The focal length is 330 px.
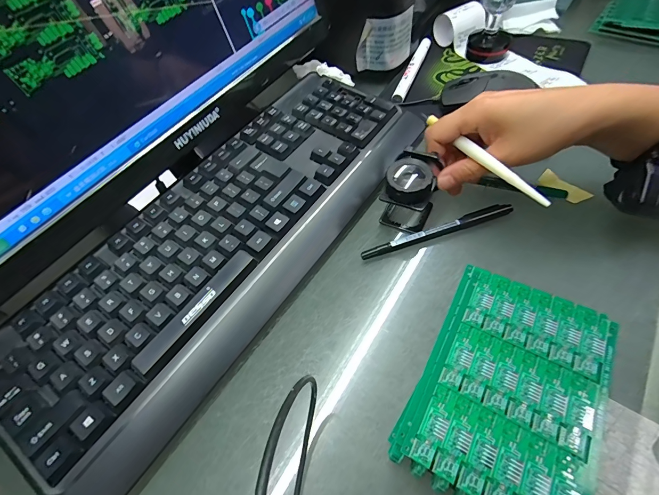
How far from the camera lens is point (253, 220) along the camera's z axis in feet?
0.97

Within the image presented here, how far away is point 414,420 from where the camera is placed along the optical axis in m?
0.19

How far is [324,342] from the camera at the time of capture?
0.851 feet

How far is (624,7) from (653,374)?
0.51 m

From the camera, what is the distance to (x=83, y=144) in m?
0.49

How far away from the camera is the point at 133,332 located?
9.66 inches

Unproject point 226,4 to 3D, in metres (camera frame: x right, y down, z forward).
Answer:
(-0.093, -0.219, 0.300)

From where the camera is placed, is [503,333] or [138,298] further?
[138,298]

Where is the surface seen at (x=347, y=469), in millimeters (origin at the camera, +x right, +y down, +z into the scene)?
(11, 139, 209)

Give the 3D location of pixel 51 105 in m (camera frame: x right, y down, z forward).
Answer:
(-0.386, -0.197, 0.464)

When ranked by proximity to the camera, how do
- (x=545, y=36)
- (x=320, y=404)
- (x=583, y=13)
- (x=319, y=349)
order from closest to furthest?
1. (x=320, y=404)
2. (x=319, y=349)
3. (x=545, y=36)
4. (x=583, y=13)

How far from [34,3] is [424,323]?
0.33 m

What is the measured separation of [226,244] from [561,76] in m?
0.44

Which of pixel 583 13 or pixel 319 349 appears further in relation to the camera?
pixel 583 13

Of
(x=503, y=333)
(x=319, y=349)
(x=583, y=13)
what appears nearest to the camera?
(x=503, y=333)

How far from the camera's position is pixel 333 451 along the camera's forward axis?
0.704 ft

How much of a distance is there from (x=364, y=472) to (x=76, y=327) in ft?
0.75

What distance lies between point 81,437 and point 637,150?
0.44 metres

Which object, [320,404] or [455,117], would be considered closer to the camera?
[320,404]

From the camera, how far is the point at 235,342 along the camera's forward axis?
0.856 feet

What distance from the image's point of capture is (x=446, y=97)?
397mm

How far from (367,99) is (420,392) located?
0.32 m

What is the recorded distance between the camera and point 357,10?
0.41 metres
